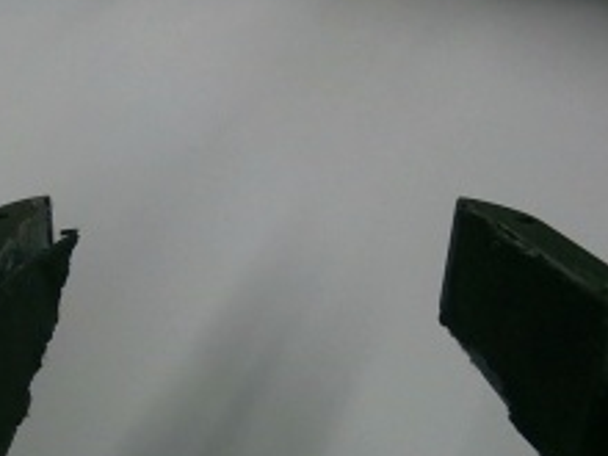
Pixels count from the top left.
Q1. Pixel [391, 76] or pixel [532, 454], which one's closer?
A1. Pixel [532, 454].

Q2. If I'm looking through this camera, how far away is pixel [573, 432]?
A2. 8.1 cm.

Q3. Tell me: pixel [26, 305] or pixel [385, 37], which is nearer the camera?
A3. Pixel [26, 305].

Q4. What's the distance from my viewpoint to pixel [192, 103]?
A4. 23.0 cm.

